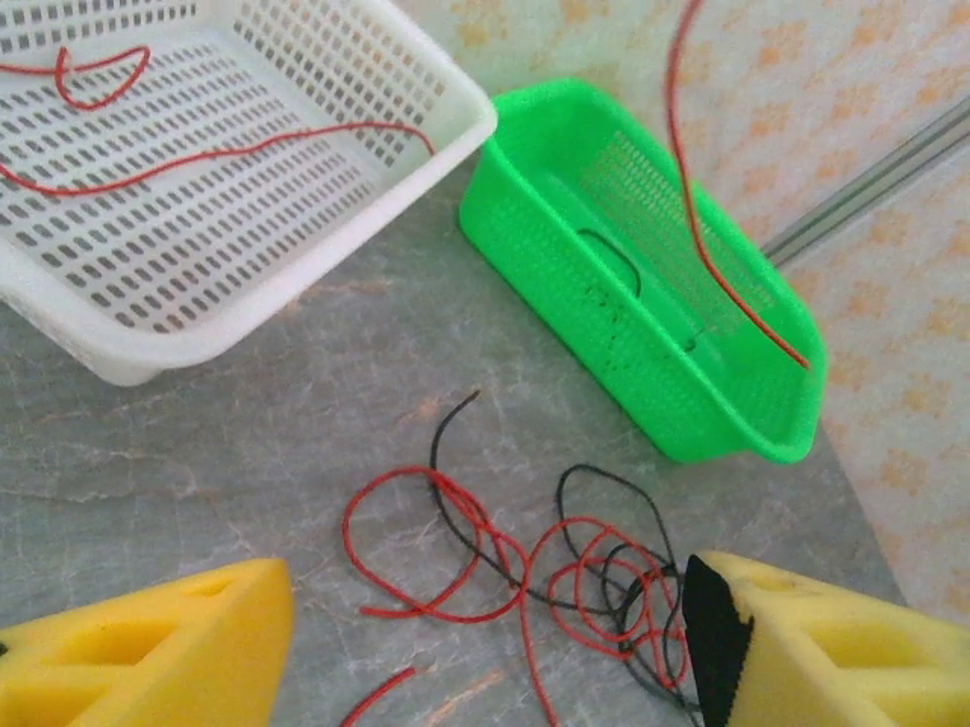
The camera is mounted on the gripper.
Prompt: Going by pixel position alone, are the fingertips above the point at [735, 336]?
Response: No.

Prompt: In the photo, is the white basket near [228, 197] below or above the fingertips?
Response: In the photo, the white basket near [228, 197] is above the fingertips.

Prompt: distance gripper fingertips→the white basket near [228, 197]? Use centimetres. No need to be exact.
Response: Distance from the fingertips to the white basket: 37 cm.

